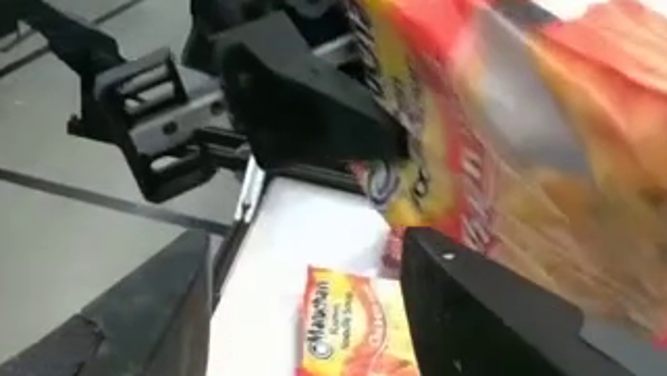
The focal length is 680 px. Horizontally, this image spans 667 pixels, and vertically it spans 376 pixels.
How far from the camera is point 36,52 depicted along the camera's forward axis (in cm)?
325.9

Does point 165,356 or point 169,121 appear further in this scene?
point 169,121

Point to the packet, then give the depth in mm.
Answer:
(549, 115), 117 mm

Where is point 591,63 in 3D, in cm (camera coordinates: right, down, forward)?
(3.9, -1.9, 10.8)

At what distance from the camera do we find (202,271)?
0.09 meters

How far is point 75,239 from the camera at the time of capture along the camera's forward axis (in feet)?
6.53

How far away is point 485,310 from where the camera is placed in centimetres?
8.1

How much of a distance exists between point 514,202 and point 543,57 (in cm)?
3.4

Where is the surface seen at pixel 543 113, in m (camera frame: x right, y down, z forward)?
(0.034, -0.013, 0.117)

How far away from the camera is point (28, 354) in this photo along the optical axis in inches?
2.47

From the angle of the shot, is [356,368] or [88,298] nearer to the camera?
[356,368]

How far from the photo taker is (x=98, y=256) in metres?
1.94

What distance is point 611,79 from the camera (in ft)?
0.35

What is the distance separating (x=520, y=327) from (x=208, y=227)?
2102mm

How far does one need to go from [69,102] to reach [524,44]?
298.6 centimetres

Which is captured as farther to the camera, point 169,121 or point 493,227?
point 169,121

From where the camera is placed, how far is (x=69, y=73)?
10.210 ft

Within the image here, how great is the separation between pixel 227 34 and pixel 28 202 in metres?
2.12
